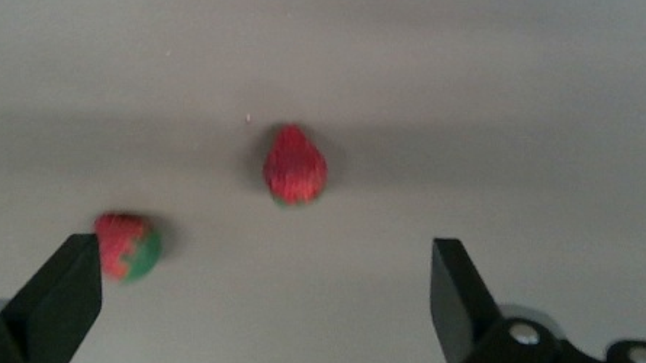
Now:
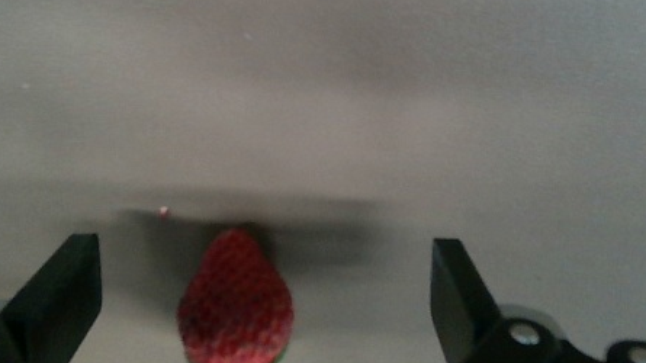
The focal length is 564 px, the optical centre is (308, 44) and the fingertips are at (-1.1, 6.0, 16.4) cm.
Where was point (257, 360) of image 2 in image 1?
[310, 190]
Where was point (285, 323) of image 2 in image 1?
[323, 171]
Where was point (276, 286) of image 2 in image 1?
[317, 153]
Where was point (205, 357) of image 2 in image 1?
[282, 189]
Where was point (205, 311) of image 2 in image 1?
[279, 166]
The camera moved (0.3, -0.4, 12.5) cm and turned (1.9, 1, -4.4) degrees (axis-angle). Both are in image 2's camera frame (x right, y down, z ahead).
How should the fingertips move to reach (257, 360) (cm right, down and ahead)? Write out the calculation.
In image 1: (310, 190)
Lens distortion: small
With the camera's turn undone = (310, 190) rotated by (-1.9, -1, 4.4) degrees = (288, 210)
Disparity in y = 210 - 360 = -150 px
Pixels from centre = 210 - 44 = 166 px
Depth = (focal length · move down - pixels from centre · move ahead) / disparity = (564 · (-0.4) - 166 · 12.5) / (-150) = (-225.6 - 2075) / (-150) = -2300.6 / (-150) = 15.3 cm
Right of the camera = (x - centre x) · depth / focal length = (257 - 308) · 15.3 / 564 = -1.4 cm
Down from the camera = (y - centre y) · depth / focal length = (360 - 44) · 15.3 / 564 = 8.6 cm
Offset = (right, down, depth) - fingertips = (-1.4, 8.6, 15.3) - (-1.1, 6.0, 16.4) = (-0.3, 2.6, -1.1) cm
Between the fingers? no
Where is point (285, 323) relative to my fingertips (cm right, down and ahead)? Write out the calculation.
In image 1: (323, 171)
Lens distortion: small
With the camera's turn undone = (323, 171) rotated by (-1.9, -1, 4.4) degrees = (303, 191)
Disparity in y = 191 - 323 = -132 px
Pixels from centre = 191 - 44 = 147 px
Depth = (focal length · move down - pixels from centre · move ahead) / disparity = (564 · (-0.4) - 147 · 12.5) / (-132) = (-225.6 - 1837.5) / (-132) = -2063.1 / (-132) = 15.6 cm
Right of the camera = (x - centre x) · depth / focal length = (285 - 308) · 15.6 / 564 = -0.6 cm
Down from the camera = (y - centre y) · depth / focal length = (323 - 44) · 15.6 / 564 = 7.7 cm
Offset = (right, down, depth) - fingertips = (-0.6, 7.7, 15.6) - (-1.1, 6.0, 16.4) = (0.5, 1.7, -0.8) cm
Between the fingers? maybe
